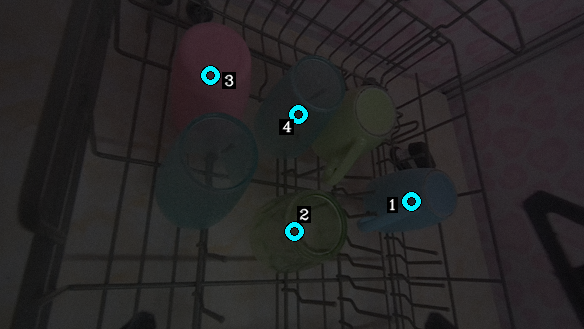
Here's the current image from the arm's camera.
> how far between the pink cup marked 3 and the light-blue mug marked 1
approximately 10.6 inches
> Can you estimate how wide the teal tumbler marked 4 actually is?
approximately 2.6 inches
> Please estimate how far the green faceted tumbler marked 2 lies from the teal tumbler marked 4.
approximately 4.2 inches
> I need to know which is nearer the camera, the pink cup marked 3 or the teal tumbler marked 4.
the pink cup
